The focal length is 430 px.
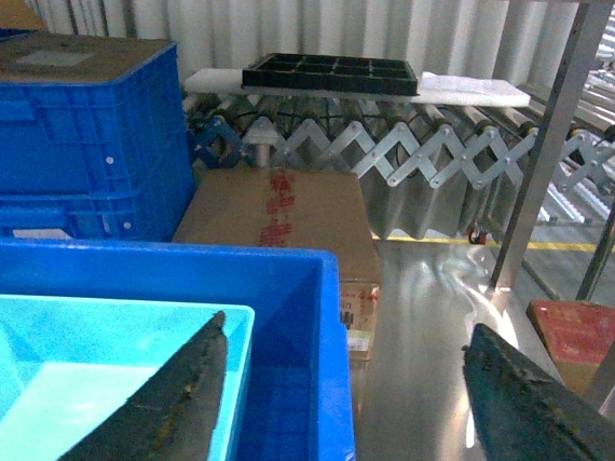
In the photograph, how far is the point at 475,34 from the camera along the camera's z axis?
151.6 cm

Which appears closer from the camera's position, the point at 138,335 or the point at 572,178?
the point at 138,335

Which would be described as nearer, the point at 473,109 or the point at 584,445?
the point at 584,445

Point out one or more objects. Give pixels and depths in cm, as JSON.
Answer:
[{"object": "tub", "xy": [51, 368], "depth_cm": 52.7}, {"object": "metal post", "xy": [541, 141], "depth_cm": 82.5}, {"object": "red box", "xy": [573, 329], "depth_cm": 97.0}]

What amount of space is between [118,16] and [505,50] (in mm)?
1378

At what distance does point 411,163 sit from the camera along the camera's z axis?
1097mm

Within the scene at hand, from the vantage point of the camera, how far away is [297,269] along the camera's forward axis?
47.0 centimetres

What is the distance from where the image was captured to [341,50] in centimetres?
160.7

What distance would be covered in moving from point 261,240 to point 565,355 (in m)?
0.693

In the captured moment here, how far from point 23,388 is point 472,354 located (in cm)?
57.8

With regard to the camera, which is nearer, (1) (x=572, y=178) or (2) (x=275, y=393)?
(2) (x=275, y=393)

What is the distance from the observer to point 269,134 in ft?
3.472

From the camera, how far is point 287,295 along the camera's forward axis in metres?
0.486

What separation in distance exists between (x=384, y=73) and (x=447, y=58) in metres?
0.474

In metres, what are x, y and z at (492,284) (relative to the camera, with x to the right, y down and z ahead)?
(0.426, 0.125, 0.993)

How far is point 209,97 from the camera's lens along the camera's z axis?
4.090ft

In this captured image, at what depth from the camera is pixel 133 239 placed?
2.201 ft

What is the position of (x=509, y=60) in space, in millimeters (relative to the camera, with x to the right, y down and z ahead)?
(722, -606, 1542)
